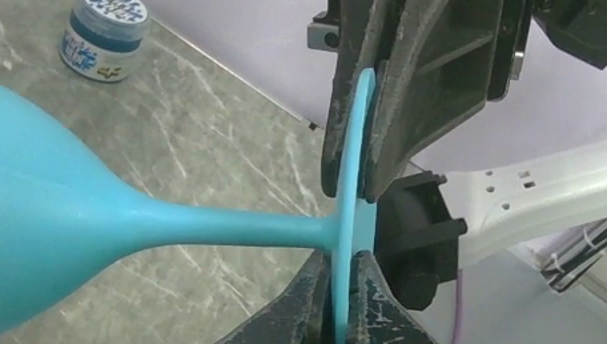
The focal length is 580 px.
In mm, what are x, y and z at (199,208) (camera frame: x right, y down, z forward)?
(-23, 8, 134)

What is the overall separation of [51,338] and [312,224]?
31.4 cm

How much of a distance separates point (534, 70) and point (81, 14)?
18.33 inches

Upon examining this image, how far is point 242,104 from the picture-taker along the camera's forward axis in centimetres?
66.3

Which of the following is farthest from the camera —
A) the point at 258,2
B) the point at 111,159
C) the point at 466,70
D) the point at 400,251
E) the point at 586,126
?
the point at 258,2

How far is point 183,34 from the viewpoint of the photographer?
0.752 m

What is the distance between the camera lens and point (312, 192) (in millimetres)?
613

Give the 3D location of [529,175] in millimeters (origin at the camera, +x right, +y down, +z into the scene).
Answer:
(172, 2, 423)

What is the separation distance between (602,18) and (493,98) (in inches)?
4.69

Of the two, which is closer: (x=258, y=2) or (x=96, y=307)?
(x=96, y=307)

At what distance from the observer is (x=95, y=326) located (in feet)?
1.315

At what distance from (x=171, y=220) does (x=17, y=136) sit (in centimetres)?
3.6

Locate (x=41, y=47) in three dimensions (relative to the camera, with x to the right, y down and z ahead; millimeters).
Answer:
(-243, -116, 572)

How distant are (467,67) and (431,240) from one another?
23.6 cm

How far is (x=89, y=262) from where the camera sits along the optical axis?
0.432 feet

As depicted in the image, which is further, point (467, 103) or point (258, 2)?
point (258, 2)

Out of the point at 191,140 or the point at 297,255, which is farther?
the point at 191,140

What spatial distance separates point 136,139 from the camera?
1.788 ft

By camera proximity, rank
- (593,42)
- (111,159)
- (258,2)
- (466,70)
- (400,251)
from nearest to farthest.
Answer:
(466,70) < (593,42) < (400,251) < (111,159) < (258,2)

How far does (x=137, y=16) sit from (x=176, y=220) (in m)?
0.466

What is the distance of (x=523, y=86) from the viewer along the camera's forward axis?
644 millimetres

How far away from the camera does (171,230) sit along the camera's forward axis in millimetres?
132

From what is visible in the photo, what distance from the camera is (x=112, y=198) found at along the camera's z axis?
13.2cm
